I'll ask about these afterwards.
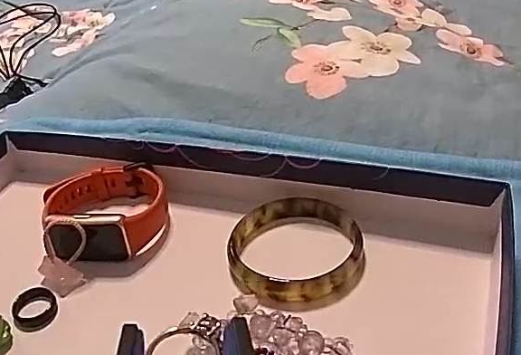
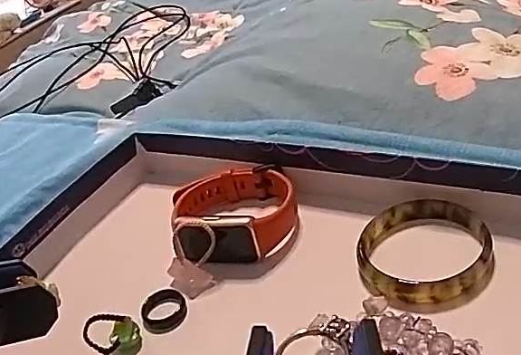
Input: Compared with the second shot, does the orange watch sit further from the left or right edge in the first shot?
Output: Right
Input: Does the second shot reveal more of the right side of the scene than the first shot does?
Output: No
